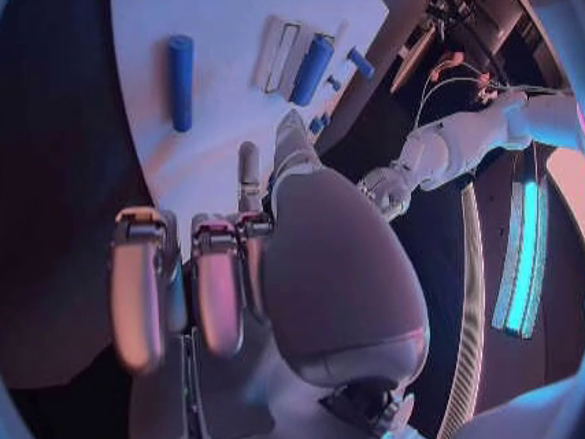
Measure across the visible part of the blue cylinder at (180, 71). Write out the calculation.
Actual span: about 4.9 cm
Edge pixels: (180, 36), (180, 131)
Apparent span = 131 - 36 = 95 px
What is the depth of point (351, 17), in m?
0.19
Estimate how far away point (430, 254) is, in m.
1.29
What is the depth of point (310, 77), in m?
0.17
